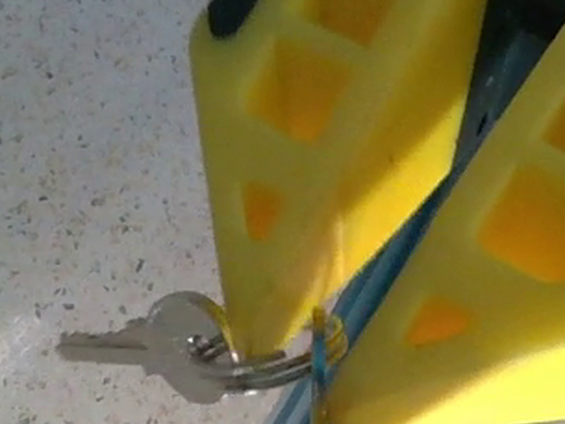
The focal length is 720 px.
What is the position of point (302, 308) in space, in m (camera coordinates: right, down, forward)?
(0.003, 0.012, 0.091)

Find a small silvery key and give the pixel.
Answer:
[141,347]

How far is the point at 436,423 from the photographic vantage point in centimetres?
7.7

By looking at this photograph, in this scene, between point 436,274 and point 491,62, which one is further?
point 491,62

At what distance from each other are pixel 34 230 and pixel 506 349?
0.189 metres

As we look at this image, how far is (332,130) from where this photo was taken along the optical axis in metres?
0.083

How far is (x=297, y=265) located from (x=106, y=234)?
181 mm

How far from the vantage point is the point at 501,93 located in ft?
0.434

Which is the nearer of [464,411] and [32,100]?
[464,411]

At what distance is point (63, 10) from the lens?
0.248 metres

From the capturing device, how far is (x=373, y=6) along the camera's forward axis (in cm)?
8.7

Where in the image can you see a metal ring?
(262, 367)

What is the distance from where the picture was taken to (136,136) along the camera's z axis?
26.8 centimetres

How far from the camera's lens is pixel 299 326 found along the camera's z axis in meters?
0.093

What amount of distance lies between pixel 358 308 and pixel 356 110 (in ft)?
0.947

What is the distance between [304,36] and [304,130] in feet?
0.038

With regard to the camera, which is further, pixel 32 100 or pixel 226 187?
pixel 32 100

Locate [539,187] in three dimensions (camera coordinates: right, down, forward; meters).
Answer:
(0.027, -0.002, 0.075)

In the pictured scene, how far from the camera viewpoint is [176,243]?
0.280 metres
